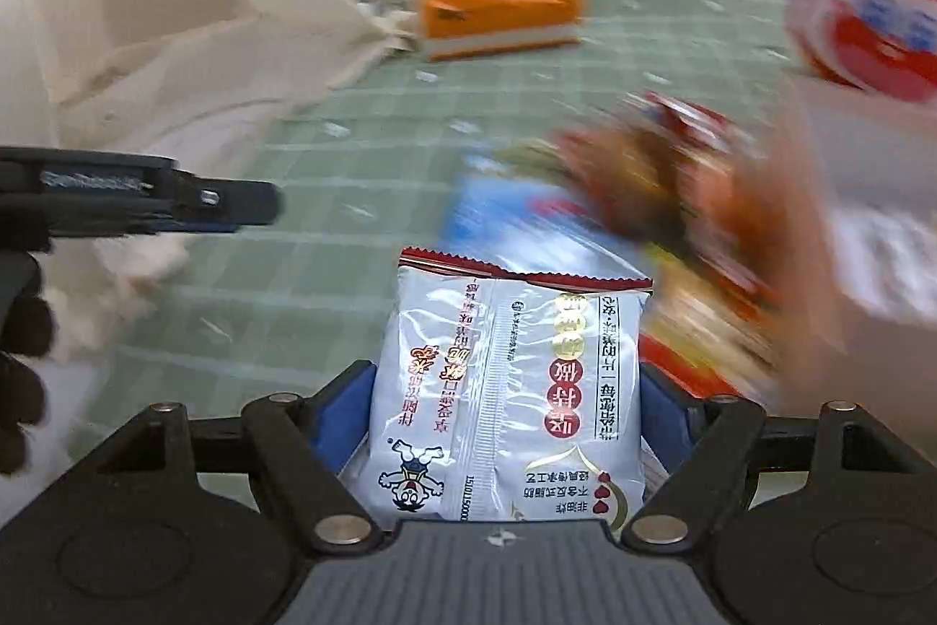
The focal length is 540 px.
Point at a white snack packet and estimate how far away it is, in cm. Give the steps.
Location: (507, 392)
Edge pixels: (377, 381), (640, 418)
Span in the image = √((640 − 377)² + (418 − 381)²) = 266 px
Actual span ≈ 5.9 cm
Depth = focal length × actual span / span in the image = 540 × 5.9 / 266 = 12.0 cm
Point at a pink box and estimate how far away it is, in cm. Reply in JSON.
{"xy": [929, 333], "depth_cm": 14.4}
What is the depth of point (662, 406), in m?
0.10
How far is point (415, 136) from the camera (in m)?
0.37
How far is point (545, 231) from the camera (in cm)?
26.4
